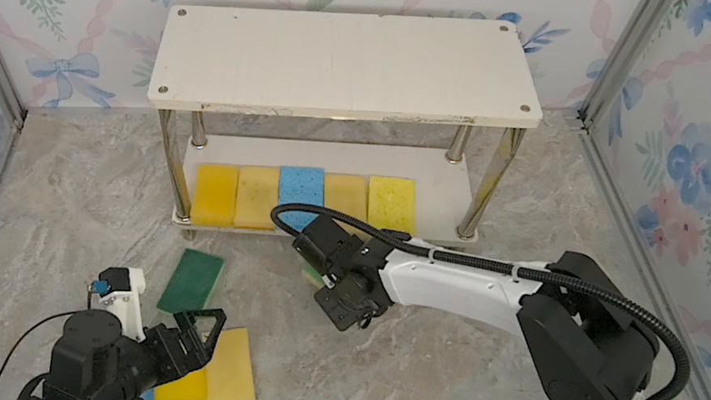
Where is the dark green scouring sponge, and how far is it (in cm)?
(195, 274), 98.0 cm
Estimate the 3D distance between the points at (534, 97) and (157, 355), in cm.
56.4
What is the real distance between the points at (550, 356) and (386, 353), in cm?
42.9
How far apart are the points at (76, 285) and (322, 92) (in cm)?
52.7
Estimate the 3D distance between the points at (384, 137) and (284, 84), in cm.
46.3
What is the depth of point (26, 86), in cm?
121.5
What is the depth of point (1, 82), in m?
1.183
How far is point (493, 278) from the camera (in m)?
0.564
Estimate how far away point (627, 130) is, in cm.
117.7
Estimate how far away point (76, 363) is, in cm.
56.1
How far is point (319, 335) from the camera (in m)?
0.930
